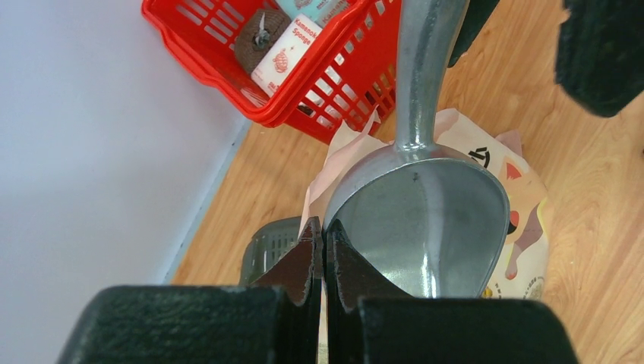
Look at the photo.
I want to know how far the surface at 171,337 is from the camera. around 3.1cm
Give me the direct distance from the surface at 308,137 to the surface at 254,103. around 23.8cm
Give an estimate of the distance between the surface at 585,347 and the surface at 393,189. around 36.2cm
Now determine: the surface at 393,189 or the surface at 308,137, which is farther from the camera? the surface at 308,137
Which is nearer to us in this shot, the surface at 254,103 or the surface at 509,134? the surface at 254,103
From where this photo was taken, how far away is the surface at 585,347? around 34.6cm
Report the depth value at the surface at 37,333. around 50.5cm
